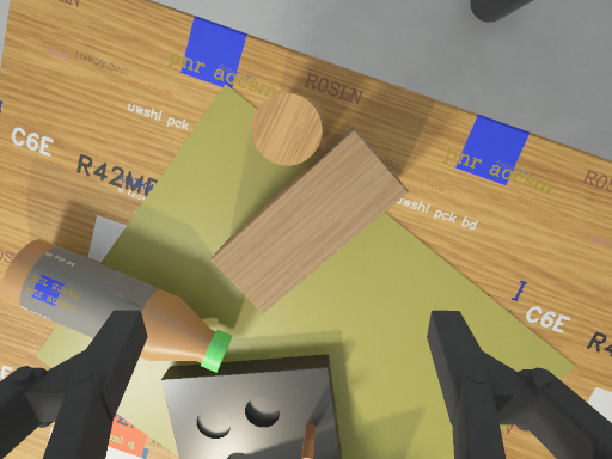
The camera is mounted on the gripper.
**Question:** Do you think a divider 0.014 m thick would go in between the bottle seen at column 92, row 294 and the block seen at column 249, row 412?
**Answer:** No.

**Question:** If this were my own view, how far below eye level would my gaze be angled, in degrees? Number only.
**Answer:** 75

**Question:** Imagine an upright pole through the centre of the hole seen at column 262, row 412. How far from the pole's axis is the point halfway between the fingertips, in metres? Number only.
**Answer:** 0.184

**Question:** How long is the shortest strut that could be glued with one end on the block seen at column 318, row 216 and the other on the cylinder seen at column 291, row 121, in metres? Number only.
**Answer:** 0.006

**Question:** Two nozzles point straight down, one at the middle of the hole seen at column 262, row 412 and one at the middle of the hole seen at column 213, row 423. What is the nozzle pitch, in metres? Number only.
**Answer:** 0.043

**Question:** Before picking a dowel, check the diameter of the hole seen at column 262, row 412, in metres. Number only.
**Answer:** 0.029

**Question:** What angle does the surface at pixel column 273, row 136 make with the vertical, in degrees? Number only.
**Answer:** 90

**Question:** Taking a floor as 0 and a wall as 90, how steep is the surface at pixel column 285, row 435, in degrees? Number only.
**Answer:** 0

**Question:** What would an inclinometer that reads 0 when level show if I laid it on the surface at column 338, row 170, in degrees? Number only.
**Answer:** 0

